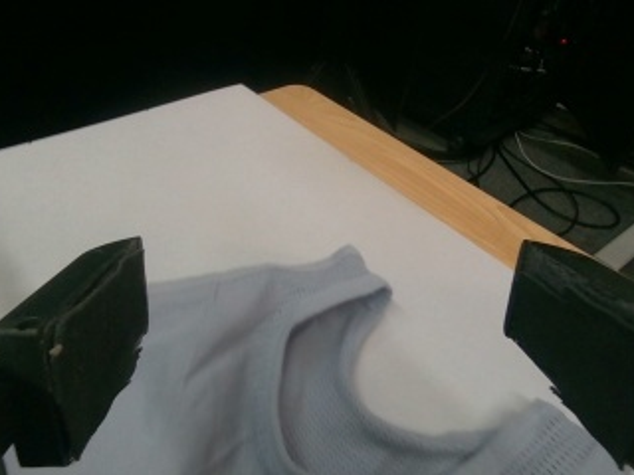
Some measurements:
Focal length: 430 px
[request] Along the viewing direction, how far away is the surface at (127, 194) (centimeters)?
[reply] About 36.2 centimeters
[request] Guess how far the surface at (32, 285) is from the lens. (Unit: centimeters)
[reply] About 28.4 centimeters
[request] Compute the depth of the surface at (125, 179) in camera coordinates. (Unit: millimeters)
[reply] About 378 millimeters
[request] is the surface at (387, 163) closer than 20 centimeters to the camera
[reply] No
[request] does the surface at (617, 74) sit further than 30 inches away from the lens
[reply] Yes
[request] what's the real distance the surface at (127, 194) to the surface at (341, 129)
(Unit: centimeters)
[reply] About 26.4 centimeters
